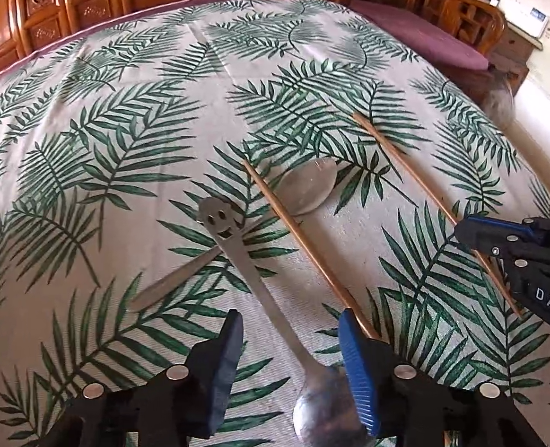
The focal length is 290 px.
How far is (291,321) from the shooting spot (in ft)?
0.453

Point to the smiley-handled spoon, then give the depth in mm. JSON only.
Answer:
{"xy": [258, 286], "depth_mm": 147}

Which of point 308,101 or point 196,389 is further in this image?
point 308,101

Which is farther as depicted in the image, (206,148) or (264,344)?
(206,148)

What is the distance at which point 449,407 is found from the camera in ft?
0.189

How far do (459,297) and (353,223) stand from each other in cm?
8.3

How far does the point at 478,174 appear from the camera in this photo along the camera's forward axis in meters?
0.213

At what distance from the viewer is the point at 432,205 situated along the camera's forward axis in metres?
0.187

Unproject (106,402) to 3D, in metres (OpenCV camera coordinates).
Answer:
(-0.048, 0.049, 0.060)

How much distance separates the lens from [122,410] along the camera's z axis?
0.201 ft

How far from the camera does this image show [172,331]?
131mm

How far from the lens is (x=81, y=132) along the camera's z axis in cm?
21.0

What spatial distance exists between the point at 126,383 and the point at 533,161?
6.071ft

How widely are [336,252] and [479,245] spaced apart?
0.304 feet

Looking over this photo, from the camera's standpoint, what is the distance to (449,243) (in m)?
0.170

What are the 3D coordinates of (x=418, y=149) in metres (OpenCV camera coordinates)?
(0.121, -0.065, 0.220)

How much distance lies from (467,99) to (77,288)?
447 millimetres

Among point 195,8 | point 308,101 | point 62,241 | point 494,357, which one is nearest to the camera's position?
point 494,357
